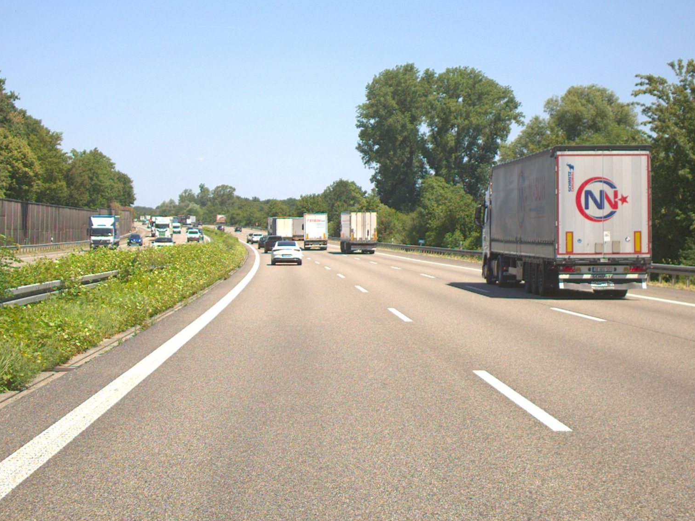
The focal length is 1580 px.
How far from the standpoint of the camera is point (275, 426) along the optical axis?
1328 cm

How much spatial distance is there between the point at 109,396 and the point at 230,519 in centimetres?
684

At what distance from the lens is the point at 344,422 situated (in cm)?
1359

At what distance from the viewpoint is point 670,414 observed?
1431 centimetres

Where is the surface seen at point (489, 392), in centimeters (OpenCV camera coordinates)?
(146, 135, 1627)

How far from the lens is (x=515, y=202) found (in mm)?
52524

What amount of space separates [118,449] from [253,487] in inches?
83.4

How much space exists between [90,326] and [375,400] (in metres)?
7.46

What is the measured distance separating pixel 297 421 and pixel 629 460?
3.46 metres

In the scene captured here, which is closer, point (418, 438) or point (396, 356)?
point (418, 438)

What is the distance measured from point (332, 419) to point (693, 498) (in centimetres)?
474

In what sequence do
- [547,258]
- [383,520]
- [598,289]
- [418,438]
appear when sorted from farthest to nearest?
[547,258], [598,289], [418,438], [383,520]

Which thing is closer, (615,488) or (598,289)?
(615,488)

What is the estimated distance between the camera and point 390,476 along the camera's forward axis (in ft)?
34.0

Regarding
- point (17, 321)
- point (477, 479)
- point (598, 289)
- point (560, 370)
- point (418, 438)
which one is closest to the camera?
point (477, 479)

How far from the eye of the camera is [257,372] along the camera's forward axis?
736 inches

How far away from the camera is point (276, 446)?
11977 millimetres

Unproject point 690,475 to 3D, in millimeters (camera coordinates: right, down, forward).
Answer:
(2282, 1422, 10577)

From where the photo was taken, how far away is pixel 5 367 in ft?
52.0

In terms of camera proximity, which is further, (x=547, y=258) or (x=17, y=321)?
(x=547, y=258)

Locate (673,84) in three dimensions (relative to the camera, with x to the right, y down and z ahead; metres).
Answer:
(14.13, -7.55, 68.72)

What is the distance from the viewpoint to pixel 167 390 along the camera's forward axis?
648 inches

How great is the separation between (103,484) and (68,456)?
139 centimetres
